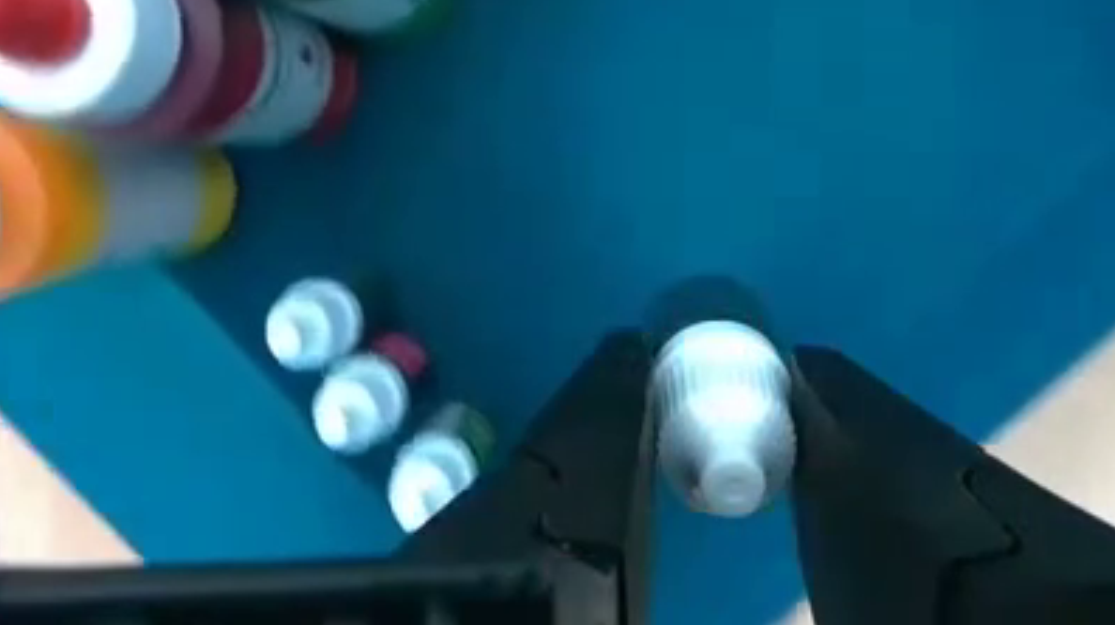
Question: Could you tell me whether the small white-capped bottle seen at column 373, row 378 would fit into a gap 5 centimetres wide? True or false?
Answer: true

